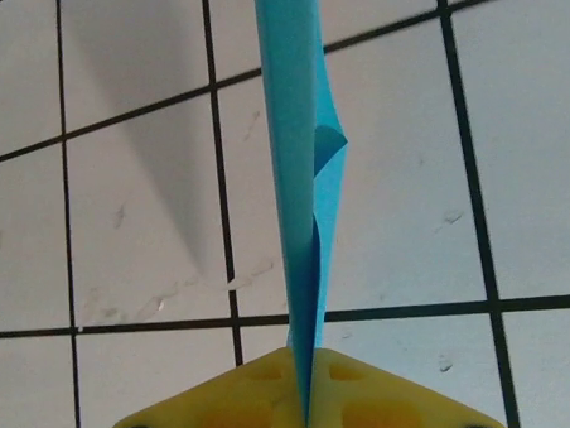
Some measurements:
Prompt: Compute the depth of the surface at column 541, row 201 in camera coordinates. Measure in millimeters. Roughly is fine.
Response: around 151mm

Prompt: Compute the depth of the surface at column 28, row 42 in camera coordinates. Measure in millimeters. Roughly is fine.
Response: around 284mm

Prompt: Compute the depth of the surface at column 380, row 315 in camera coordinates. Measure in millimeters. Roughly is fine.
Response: around 175mm

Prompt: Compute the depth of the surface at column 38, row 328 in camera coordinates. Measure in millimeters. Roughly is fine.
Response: around 266mm

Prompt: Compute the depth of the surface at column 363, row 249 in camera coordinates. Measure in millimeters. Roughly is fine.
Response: around 179mm

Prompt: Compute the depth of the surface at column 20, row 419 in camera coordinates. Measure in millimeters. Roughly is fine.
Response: around 270mm

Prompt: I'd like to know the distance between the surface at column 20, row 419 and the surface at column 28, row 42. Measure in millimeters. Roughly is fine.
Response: around 208mm

